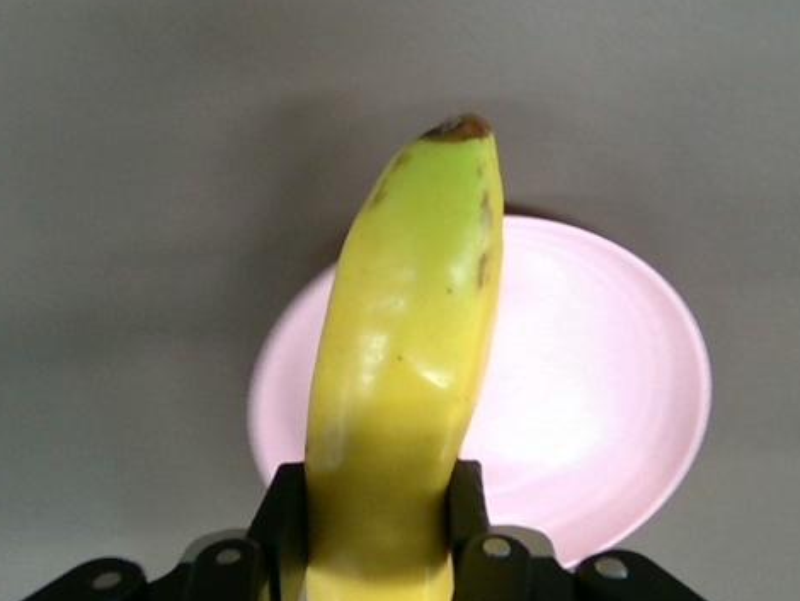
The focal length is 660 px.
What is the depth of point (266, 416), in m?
0.288
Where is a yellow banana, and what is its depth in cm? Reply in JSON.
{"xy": [411, 314], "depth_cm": 13.8}
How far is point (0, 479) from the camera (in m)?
0.323
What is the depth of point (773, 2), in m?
0.244
